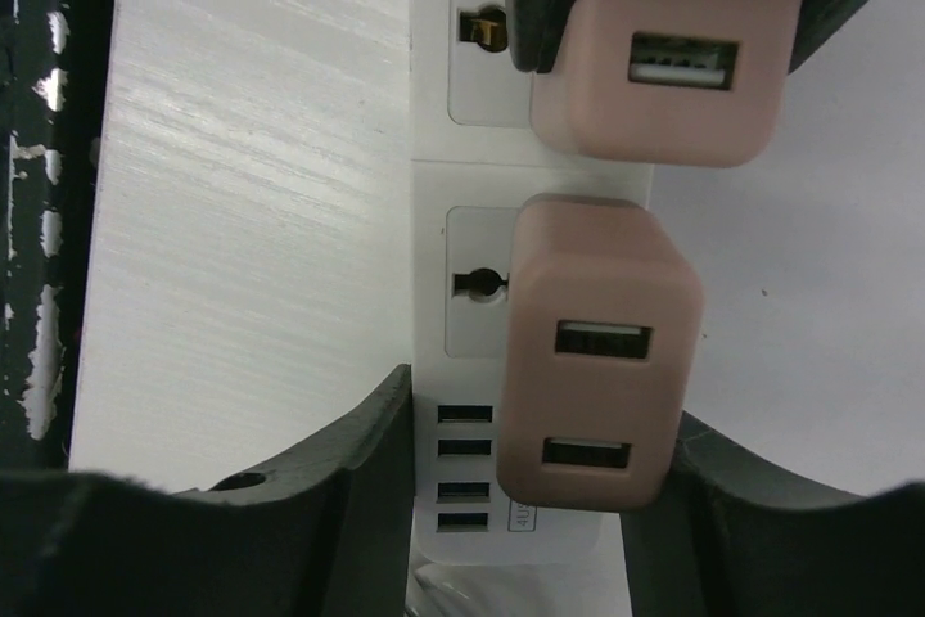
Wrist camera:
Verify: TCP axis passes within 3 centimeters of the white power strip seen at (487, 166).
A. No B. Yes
A
